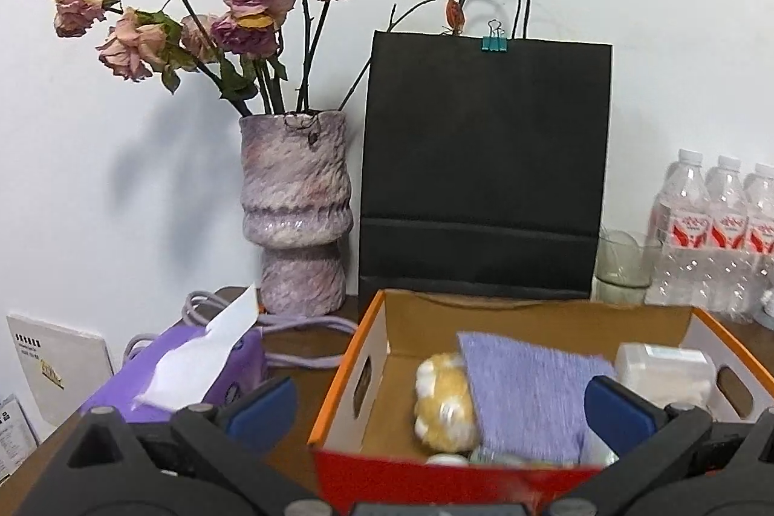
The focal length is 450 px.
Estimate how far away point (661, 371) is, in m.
0.325
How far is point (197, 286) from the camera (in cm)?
63.7
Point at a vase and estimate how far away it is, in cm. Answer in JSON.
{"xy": [295, 196], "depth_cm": 45.2}
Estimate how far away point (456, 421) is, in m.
0.264
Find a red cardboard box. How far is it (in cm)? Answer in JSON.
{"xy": [372, 437], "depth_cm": 32.8}
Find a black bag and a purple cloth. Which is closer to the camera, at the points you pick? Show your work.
Black bag: at (483, 169), depth ≈ 44.8 cm
Purple cloth: at (527, 391), depth ≈ 28.6 cm
Comparison: 28.6 < 44.8
Closer: purple cloth
